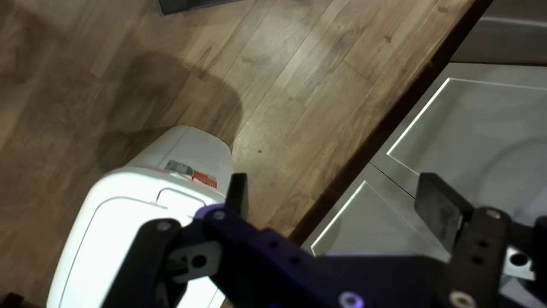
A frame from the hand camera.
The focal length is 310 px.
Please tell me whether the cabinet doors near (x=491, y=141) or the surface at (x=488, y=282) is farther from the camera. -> cabinet doors near (x=491, y=141)
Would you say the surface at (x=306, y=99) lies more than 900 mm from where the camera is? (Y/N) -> Y.
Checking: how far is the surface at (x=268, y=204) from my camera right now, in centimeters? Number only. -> 124.1
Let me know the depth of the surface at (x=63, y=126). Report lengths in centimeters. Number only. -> 106.5
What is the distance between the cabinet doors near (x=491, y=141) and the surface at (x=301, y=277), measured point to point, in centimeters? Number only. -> 81.3
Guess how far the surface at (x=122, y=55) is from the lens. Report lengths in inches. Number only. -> 40.2
